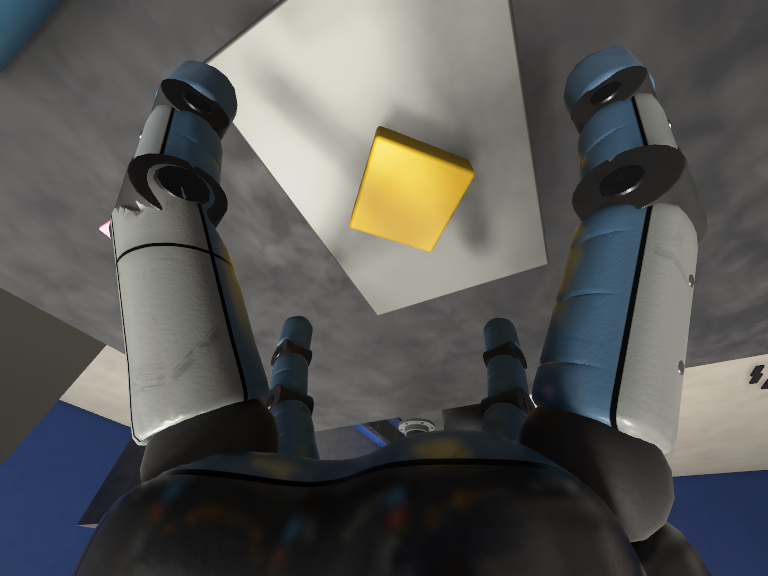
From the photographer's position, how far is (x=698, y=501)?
3357 mm

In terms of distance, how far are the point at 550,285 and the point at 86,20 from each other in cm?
34.0

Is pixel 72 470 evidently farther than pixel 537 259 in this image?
Yes

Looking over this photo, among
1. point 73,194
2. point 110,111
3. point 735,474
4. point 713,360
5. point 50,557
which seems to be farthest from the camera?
point 735,474

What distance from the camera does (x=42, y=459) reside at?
248.3cm

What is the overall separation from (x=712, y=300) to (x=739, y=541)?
16.881 feet

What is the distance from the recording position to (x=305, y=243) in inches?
9.21

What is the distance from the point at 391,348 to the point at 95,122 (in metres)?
0.291

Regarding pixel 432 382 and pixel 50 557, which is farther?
pixel 50 557

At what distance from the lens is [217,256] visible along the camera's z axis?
57mm

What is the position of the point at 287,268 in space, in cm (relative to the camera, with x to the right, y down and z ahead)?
(-8.3, -1.7, 25.3)

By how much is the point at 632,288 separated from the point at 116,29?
0.240 m

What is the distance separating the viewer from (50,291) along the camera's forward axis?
11.16 inches

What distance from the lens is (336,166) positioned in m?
0.155

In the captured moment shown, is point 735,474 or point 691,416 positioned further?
point 735,474

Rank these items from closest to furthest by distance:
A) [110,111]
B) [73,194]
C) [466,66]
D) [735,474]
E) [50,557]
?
[466,66]
[110,111]
[73,194]
[50,557]
[735,474]

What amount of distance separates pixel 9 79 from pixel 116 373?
2.975 metres

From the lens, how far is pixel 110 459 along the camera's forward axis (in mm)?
2868

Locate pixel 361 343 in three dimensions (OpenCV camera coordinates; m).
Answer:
(-0.025, 0.061, 0.324)

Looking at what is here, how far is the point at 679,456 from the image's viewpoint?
10.196 ft

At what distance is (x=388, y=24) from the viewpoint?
116 mm

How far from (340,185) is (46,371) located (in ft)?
5.989

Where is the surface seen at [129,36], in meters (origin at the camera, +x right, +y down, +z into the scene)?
(-0.130, -0.129, 0.150)
